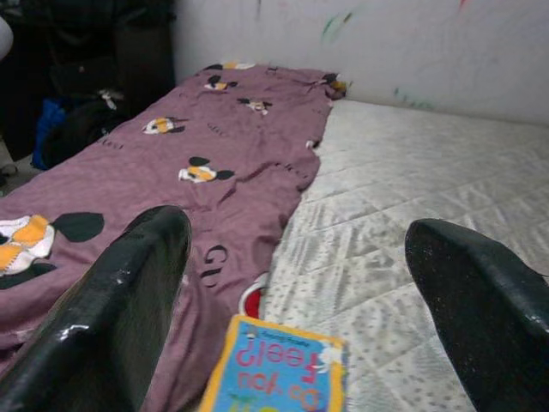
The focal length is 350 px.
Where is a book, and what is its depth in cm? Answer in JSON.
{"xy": [276, 372], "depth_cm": 43.7}
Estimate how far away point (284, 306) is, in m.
0.54
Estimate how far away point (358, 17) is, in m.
1.26
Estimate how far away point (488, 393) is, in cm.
6.7
